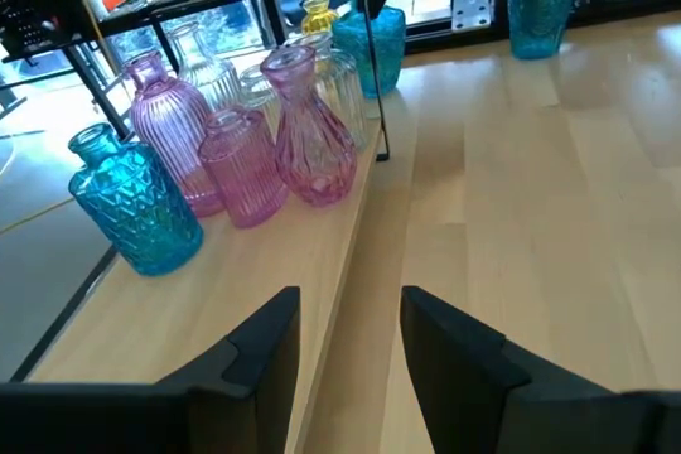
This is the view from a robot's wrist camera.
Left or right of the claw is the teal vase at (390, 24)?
right
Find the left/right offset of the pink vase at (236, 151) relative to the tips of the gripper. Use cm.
left 6.5cm
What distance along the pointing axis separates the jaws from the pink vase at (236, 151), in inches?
about 8.0in
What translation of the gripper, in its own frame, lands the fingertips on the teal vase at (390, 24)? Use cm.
right 7.8cm / up 11.9cm / forward 41.9cm
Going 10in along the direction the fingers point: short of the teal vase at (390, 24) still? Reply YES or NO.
YES
